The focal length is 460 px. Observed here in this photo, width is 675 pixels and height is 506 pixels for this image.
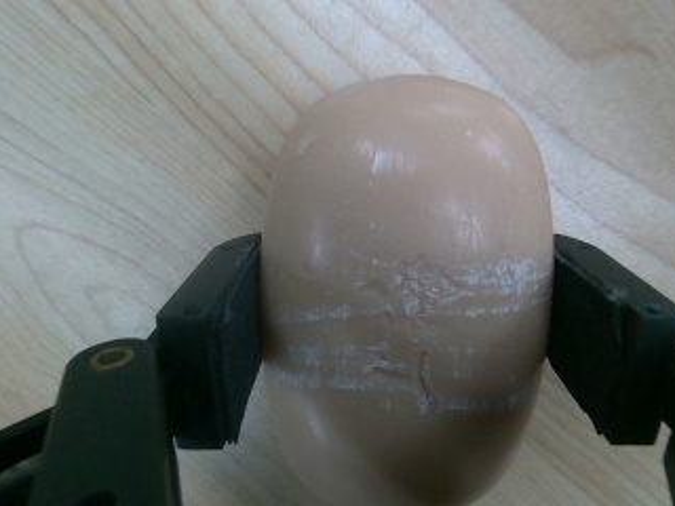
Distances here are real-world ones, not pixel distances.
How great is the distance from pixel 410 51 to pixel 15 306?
112mm

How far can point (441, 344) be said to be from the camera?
7.8cm

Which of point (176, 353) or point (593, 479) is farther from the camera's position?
point (593, 479)

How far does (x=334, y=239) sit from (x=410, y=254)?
0.043 ft

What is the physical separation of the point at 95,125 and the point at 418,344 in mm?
88

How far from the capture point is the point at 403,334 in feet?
0.256

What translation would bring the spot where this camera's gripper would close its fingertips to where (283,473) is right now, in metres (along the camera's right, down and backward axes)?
(-0.032, 0.052, -0.012)

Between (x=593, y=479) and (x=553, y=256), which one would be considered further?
(x=593, y=479)

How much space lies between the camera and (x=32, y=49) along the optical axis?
0.350 feet

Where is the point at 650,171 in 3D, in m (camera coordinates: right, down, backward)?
(0.073, -0.019, -0.101)

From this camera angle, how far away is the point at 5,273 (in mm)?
117

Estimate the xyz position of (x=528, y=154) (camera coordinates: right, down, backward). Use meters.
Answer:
(0.034, -0.017, -0.079)

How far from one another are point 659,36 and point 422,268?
0.259 ft

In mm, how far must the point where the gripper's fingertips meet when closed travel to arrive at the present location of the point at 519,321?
36

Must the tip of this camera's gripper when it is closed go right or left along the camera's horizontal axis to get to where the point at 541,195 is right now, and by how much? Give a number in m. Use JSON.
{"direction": "right", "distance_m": 0.019}

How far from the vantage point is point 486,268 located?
0.076 metres

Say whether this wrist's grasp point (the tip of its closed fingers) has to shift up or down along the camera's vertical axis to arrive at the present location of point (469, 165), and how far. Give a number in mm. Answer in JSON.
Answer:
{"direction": "up", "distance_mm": 21}

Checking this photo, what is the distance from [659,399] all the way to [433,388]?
0.116 ft

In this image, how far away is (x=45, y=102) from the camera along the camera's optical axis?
0.109 metres

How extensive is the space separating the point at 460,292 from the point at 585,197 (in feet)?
0.166

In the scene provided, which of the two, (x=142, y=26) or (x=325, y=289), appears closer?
(x=325, y=289)

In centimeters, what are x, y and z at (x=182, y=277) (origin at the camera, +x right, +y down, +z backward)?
(-3.7, 0.6, -11.4)

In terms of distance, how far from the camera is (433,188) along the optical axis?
0.074 meters

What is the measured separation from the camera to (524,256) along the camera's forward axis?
7.8 centimetres

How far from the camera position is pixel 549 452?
0.381 ft
